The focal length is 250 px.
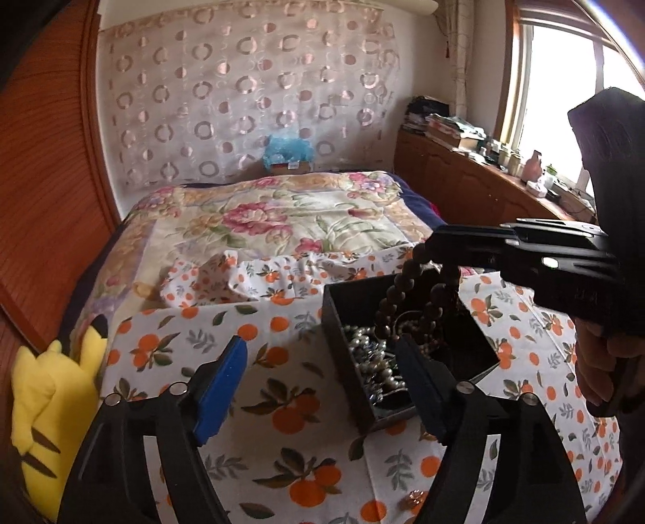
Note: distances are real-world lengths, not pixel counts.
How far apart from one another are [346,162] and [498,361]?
6.628 ft

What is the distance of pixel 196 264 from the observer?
68.5 centimetres

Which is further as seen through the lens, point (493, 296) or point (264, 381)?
point (493, 296)

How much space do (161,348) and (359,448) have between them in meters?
0.215

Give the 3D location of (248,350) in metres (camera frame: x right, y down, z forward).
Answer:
(-0.072, 0.074, 0.228)

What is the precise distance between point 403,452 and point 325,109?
2022mm

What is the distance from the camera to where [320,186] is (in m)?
1.189

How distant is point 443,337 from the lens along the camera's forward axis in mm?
234

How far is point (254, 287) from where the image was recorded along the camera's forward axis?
625mm

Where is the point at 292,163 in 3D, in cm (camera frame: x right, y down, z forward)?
(-21.4, -81.2, 167.1)

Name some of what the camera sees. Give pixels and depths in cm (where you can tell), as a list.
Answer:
- plush (44, 403)
- open black box (351, 298): 23.3 cm
- dark brown wooden bead strand (396, 294)

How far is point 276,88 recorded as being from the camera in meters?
1.409

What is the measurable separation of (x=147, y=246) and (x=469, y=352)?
36.92 inches

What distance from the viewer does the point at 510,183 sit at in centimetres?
100.9

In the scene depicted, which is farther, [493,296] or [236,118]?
[236,118]

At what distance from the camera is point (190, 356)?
0.703ft

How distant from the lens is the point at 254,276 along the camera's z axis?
2.139ft

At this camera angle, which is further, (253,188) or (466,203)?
(466,203)
